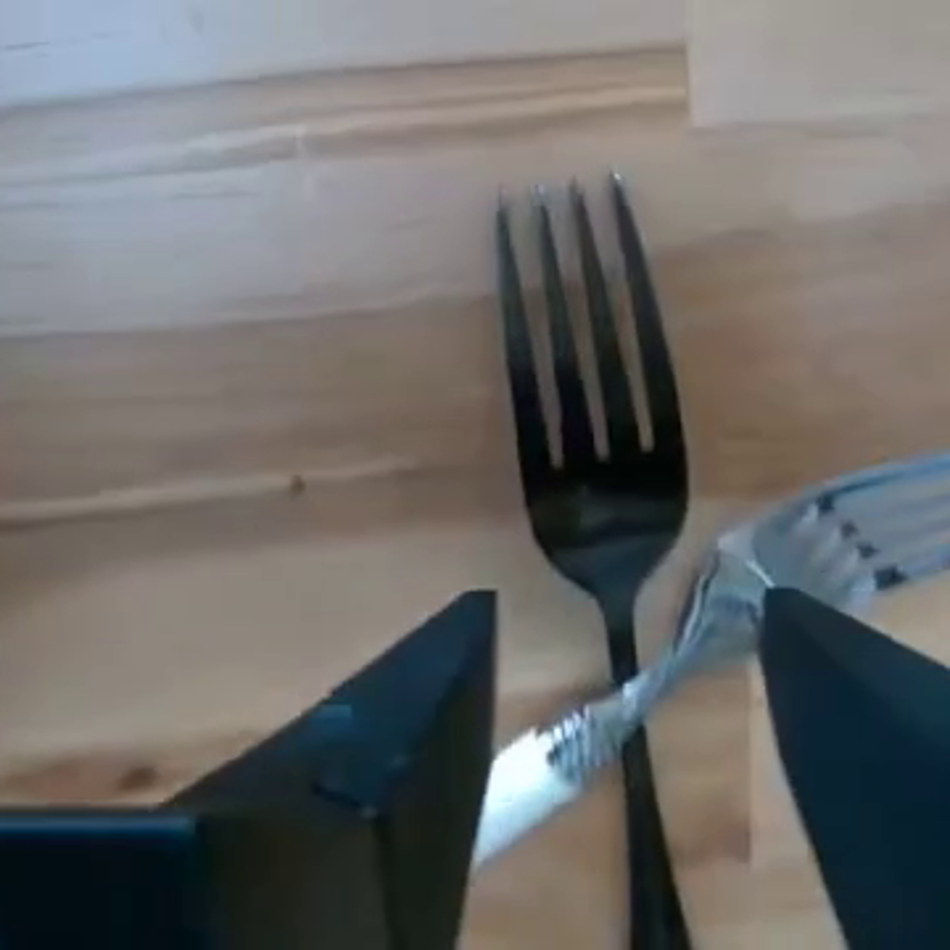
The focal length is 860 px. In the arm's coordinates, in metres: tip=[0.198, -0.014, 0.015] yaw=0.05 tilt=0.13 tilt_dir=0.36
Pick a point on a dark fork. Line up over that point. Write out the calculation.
Dark fork: at (602, 497)
Where the gripper would land: (604, 553)
Gap right in the picture ≈ -0.001 m
Gap up in the picture ≈ 0.009 m
Picture right, in the arm's axes = (cos(yaw), sin(yaw)) = (cos(0.05), sin(0.05)) = (0.999, 0.050)
Picture up, in the arm's axes = (-sin(yaw), cos(yaw)) = (-0.050, 0.999)
Move = gap right × picture right + gap up × picture up = -0.001 × (0.999, 0.050) + 0.009 × (-0.050, 0.999) = (-0.001, 0.009) m
New position = tip + move = (0.198, -0.014) + (-0.001, 0.009) = (0.197, -0.005) m
Distance to move = √((-0.001)² + 0.009²) = 0.009 m
Lined up before moving (within 0.02 m)? 0.009 < 0.02, so yes
